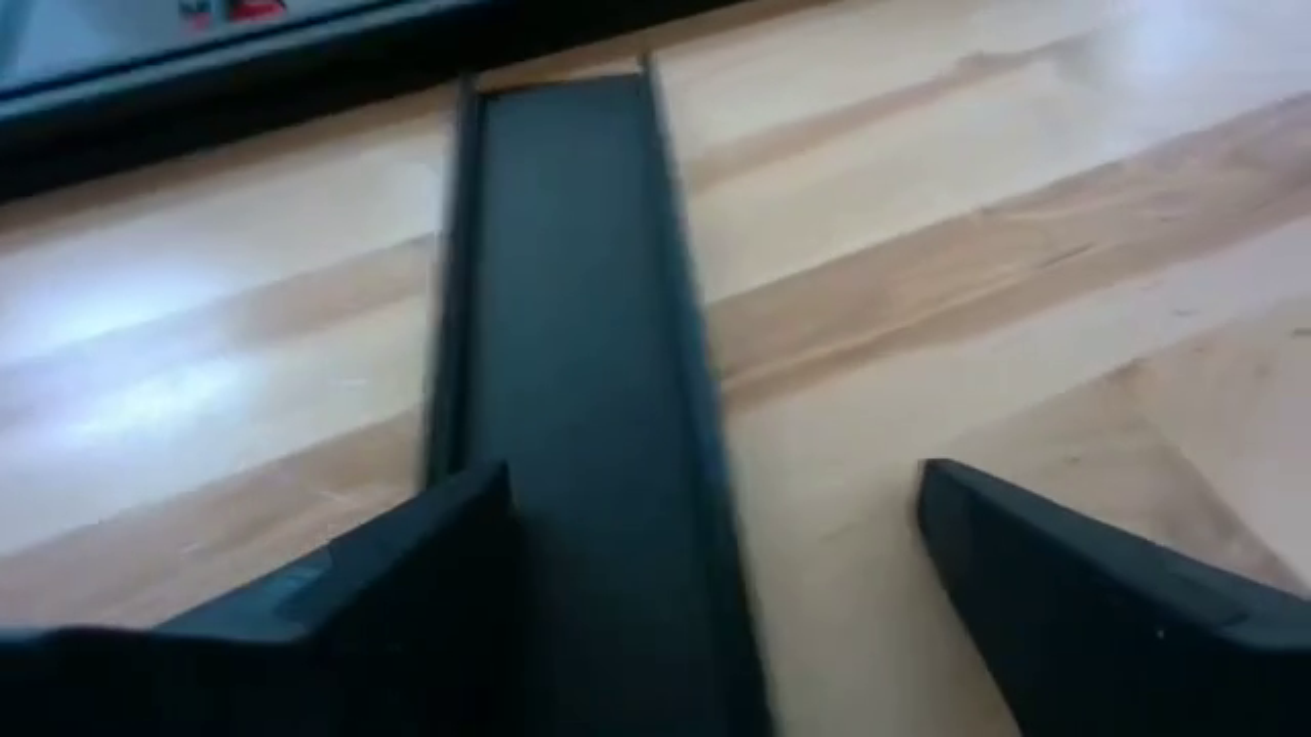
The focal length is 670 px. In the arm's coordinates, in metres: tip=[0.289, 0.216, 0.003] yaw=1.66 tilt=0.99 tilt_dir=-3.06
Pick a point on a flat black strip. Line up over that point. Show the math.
Flat black strip: pixel (564, 389)
Spot straight below the gripper: (719, 507)
Error right in the picture: about -0.029 m
Error up in the picture: about 0.026 m
Picture right, in the arm's axes = (cos(yaw), sin(yaw)) = (cos(1.66), sin(1.66)) = (-0.089, 0.996)
Picture up, in the arm's axes = (-sin(yaw), cos(yaw)) = (-0.996, -0.089)
Move = error right * picture right + error up * picture up = -0.029 * (-0.089, 0.996) + 0.026 * (-0.996, -0.089) = (-0.023, -0.031) m
New position = tip + move = (0.289, 0.216) + (-0.023, -0.031) = (0.266, 0.185) m
Distance to move = sqrt((-0.023)^2 + (-0.031)^2) = 0.039 m
Lined up before the move (within 0.02 m)? 0.039 >= 0.02, so no
